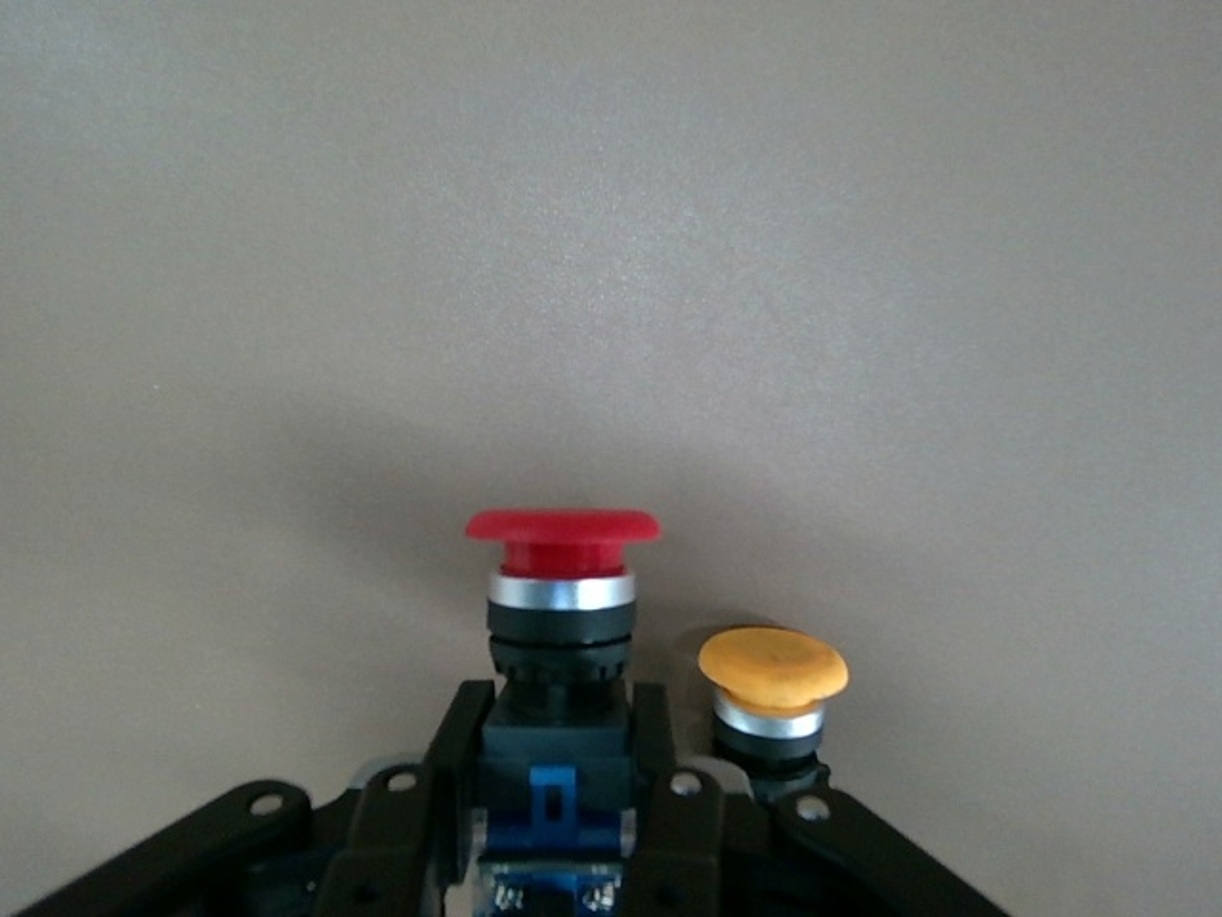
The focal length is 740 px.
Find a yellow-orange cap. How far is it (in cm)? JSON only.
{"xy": [778, 669], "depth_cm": 18.9}
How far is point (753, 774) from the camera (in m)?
0.191
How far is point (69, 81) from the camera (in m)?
0.208
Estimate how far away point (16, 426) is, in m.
0.217
